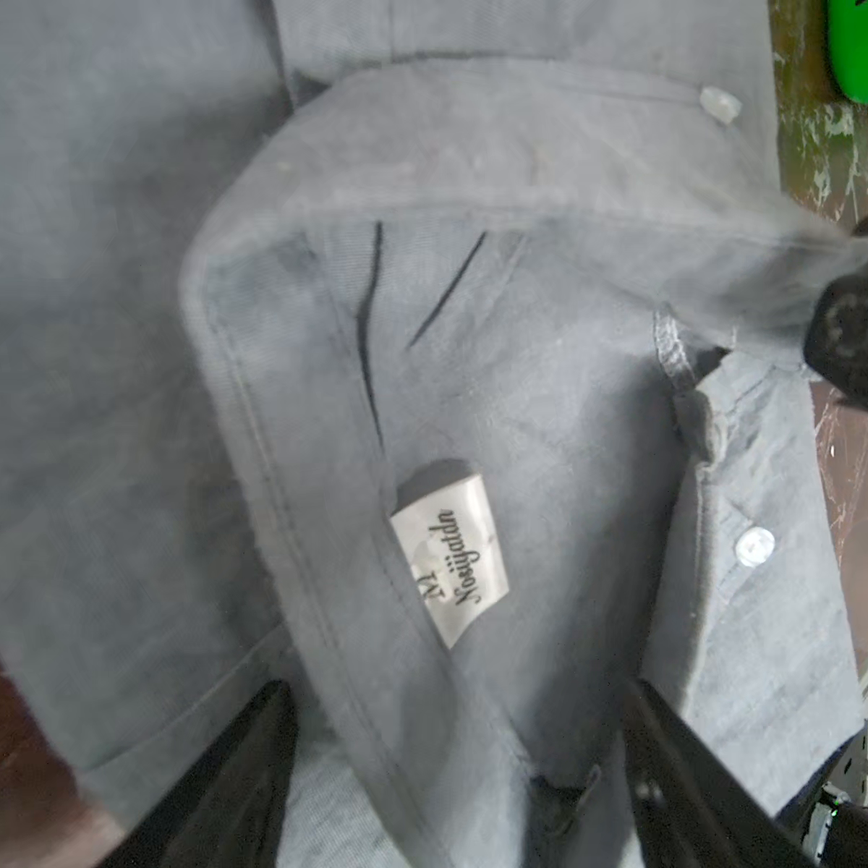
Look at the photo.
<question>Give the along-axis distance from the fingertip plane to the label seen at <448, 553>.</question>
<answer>0.022 meters</answer>
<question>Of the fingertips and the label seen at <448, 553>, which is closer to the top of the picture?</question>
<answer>the label seen at <448, 553></answer>
